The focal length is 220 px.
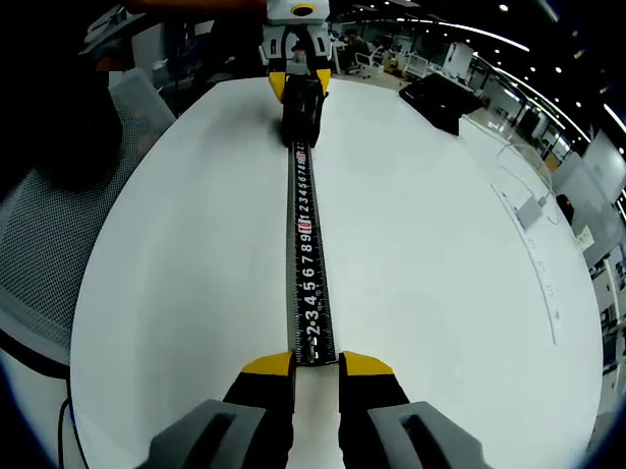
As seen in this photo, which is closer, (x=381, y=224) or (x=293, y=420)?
(x=293, y=420)

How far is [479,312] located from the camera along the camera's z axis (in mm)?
152

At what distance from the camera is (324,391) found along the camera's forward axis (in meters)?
0.111

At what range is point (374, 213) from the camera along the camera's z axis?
20.4cm

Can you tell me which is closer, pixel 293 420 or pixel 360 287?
pixel 293 420

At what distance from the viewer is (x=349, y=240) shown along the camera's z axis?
7.15 inches

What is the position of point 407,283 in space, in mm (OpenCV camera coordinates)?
(78, 40, 164)

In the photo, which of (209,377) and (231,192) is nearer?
(209,377)

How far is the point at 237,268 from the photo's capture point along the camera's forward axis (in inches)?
6.15

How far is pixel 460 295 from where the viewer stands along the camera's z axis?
16.1 cm

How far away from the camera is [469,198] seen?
248 mm

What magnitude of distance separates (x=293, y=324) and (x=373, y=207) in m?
0.137

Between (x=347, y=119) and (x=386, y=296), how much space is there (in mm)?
298

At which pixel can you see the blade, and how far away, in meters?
[305, 251], 0.160 meters

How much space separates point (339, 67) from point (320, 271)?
4.392 meters

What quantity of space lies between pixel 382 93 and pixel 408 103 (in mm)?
79

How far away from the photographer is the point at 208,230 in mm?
173

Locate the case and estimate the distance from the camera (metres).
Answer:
(300, 115), 0.223 metres

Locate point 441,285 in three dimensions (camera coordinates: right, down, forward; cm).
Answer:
(11.5, 4.5, 16.5)
